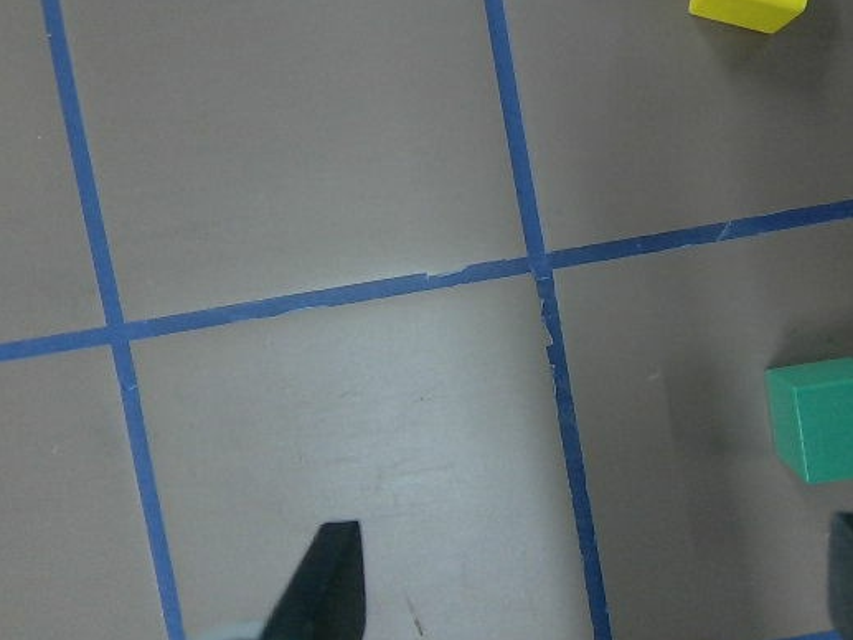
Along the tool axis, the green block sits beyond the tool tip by twenty-one centimetres.
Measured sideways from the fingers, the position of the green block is thirteen centimetres to the right.
